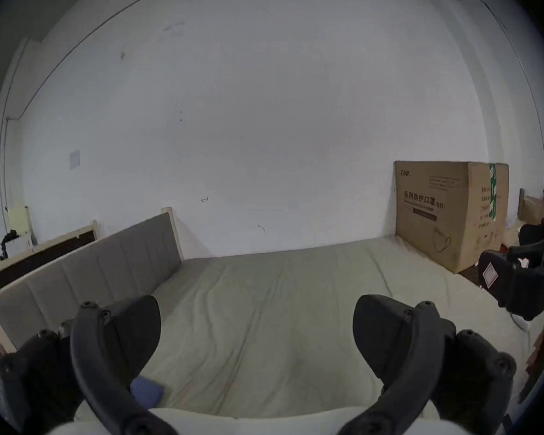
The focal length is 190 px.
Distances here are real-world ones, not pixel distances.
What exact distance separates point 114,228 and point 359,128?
1.972m

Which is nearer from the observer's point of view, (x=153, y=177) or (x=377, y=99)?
(x=377, y=99)

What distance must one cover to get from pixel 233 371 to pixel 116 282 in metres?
0.599

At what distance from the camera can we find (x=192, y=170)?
1.081 metres

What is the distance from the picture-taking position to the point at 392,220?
3.685 feet

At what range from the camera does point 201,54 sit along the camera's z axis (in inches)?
34.70

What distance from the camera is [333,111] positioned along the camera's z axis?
97.4 cm

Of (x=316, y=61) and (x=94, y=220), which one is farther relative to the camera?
(x=94, y=220)

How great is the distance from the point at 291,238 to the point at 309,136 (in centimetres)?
62.5

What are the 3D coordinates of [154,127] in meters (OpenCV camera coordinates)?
(-0.796, -0.615, 1.013)

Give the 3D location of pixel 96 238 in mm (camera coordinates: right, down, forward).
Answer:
(-1501, 194, 1127)

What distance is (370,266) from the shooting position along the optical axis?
32.53 inches

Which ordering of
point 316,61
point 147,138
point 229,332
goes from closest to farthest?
point 229,332 → point 316,61 → point 147,138

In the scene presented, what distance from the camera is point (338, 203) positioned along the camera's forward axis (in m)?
1.108

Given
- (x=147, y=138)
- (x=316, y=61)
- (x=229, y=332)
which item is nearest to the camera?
(x=229, y=332)

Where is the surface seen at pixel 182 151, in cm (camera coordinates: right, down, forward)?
(-56.6, -41.9, 105.4)

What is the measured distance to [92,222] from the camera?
1.133 m

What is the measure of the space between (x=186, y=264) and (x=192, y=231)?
0.726 ft

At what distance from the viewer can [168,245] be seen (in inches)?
40.80

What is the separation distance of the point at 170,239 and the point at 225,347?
32.52 inches

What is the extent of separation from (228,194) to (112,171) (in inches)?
39.86

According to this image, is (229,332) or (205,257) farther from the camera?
(205,257)

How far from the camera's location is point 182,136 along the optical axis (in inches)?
40.56
